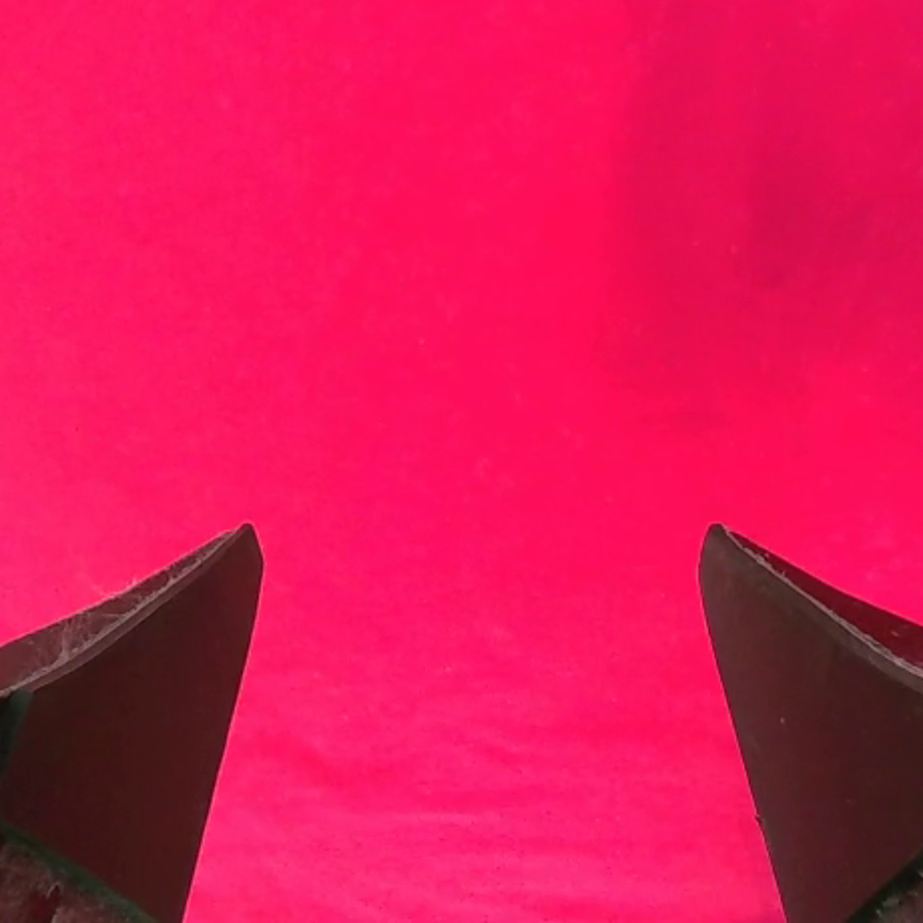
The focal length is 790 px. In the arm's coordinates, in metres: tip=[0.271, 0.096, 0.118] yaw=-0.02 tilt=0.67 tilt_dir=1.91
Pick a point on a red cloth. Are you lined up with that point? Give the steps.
Red cloth: pixel (484, 279)
Spot straight below the gripper: (569, 429)
Gap right in the image ≈ -0.027 m
Gap up in the image ≈ 0.046 m
Image right, in the arm's axes = (cos(yaw), sin(yaw)) = (cos(-0.02), sin(-0.02)) = (1.000, -0.020)
Image up, in the arm's axes = (-sin(yaw), cos(yaw)) = (0.020, 1.000)
Move = gap right × image right + gap up × image up = -0.027 × (1.000, -0.020) + 0.046 × (0.020, 1.000) = (-0.026, 0.047) m
New position = tip + move = (0.271, 0.096) + (-0.026, 0.047) = (0.245, 0.143) m
Distance to move = √((-0.026)² + 0.047²) = 0.054 m
Lined up (within 0.02 m)? 0.054 ≥ 0.02, so no
